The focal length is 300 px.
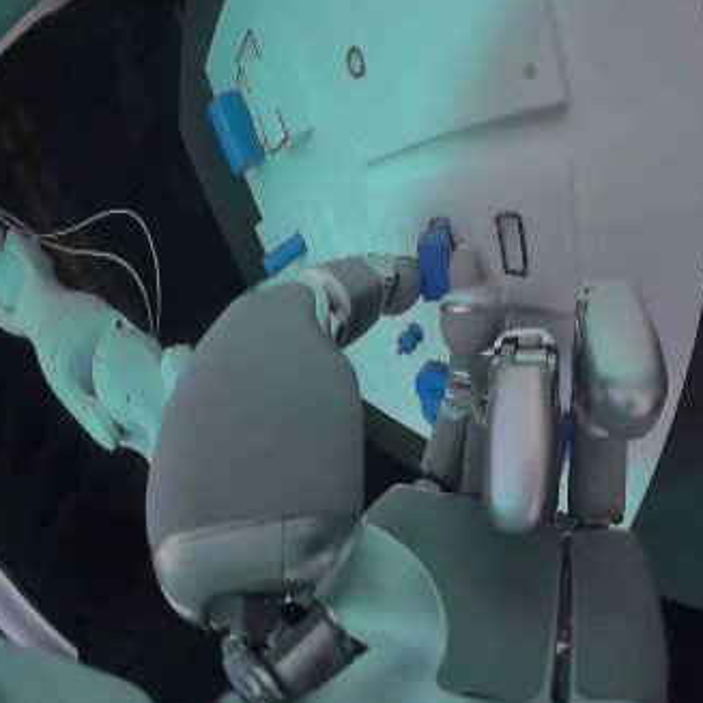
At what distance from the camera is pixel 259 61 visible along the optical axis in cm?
14.7

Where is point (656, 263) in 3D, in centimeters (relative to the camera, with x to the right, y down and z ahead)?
(10.5, -2.3, 6.1)

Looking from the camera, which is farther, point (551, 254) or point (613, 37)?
point (551, 254)

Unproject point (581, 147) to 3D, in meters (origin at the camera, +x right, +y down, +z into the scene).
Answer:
(0.074, -0.054, 0.065)

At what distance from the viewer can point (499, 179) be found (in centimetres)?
9.3

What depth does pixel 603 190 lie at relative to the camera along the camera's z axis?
0.066m

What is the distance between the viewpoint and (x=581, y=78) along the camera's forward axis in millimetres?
53

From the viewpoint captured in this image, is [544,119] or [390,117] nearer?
[544,119]

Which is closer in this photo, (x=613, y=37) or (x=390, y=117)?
(x=613, y=37)

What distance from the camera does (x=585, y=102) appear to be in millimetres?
56

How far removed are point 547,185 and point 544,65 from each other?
35 mm

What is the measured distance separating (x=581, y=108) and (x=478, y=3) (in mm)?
45

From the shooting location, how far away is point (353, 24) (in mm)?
98

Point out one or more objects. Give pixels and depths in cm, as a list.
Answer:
- board (596,65): 4.8 cm

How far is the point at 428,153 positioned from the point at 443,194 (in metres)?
0.017

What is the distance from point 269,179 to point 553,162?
0.251m

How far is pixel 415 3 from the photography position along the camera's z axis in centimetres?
7.4

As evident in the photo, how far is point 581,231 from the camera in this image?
0.080m
